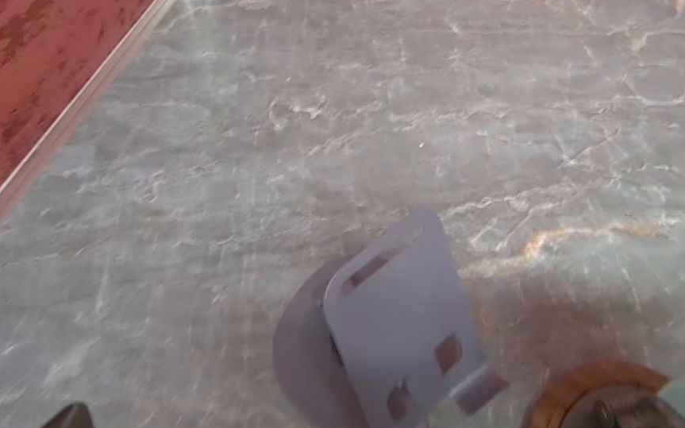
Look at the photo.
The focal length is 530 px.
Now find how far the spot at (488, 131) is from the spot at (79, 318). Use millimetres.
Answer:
Estimated: 256 mm.
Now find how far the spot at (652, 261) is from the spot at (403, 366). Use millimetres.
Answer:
Estimated: 157 mm.
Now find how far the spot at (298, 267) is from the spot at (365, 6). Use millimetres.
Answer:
Estimated: 233 mm.
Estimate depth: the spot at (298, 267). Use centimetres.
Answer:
29.9 cm.
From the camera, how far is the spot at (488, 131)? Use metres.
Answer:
Maybe 0.344 m.
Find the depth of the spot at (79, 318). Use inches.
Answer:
Close to 11.4 in.
